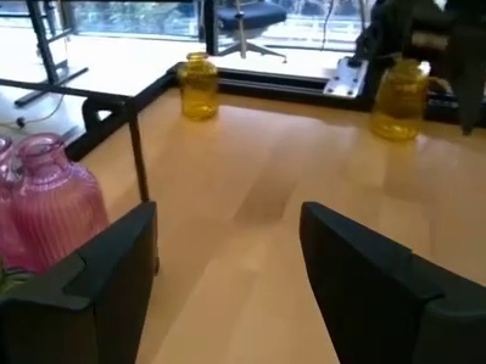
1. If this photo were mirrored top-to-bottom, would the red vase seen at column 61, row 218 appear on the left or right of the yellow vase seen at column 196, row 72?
Left
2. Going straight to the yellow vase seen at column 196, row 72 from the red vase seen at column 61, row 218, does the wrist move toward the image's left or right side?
Right
